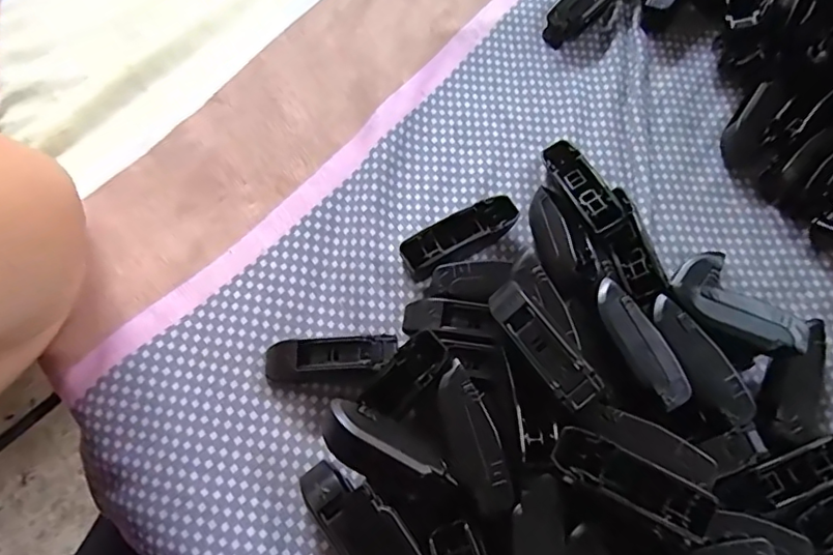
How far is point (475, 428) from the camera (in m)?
0.206
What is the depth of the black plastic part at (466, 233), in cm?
26.5
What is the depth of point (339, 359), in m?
0.238
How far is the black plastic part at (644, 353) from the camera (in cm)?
22.7
